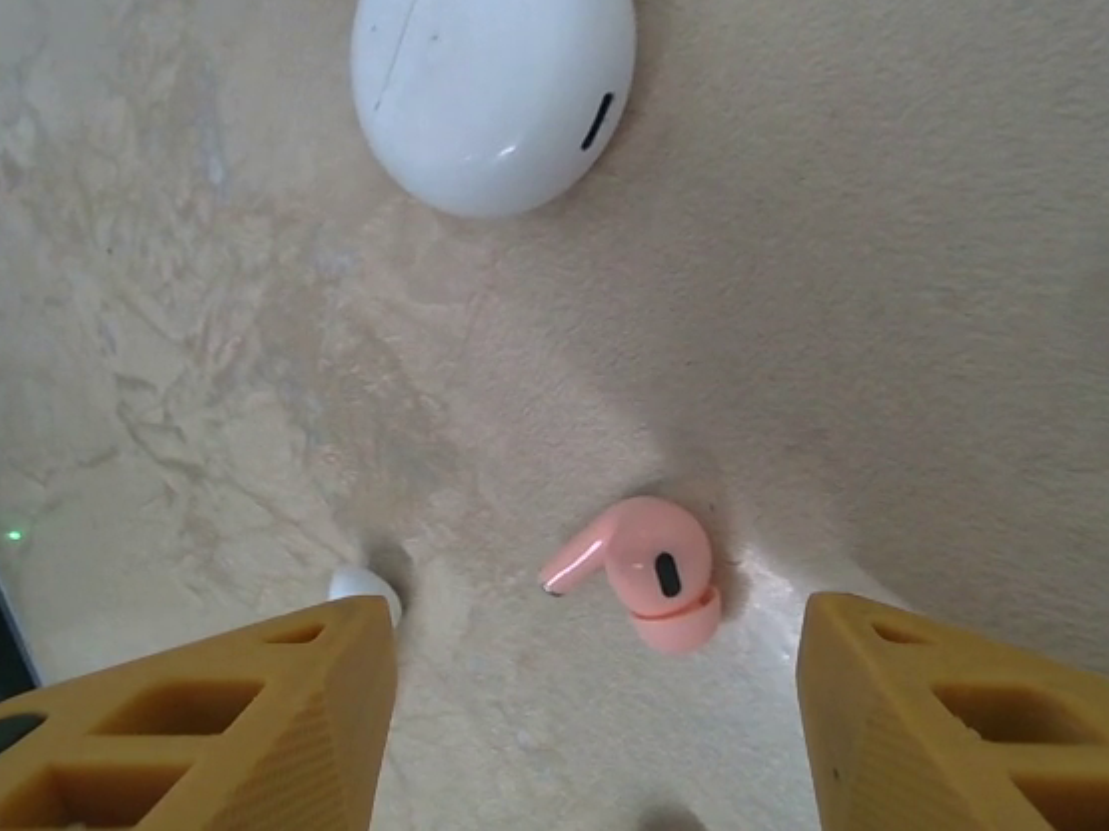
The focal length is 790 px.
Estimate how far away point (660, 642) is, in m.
0.11
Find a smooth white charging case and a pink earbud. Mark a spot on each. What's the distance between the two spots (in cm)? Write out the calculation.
Smooth white charging case: at (492, 26), depth ≈ 10.9 cm
Pink earbud: at (648, 542), depth ≈ 11.4 cm
Offset in the image plane ≈ 7.6 cm
Depth offset = 11.4 - 10.9 = 0.5 cm
Straight-line distance = √(offset in the image plane² + depth offset²) = √(7.6² + 0.5²) = 7.6 cm
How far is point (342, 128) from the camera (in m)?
0.16
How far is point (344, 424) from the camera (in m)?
0.17
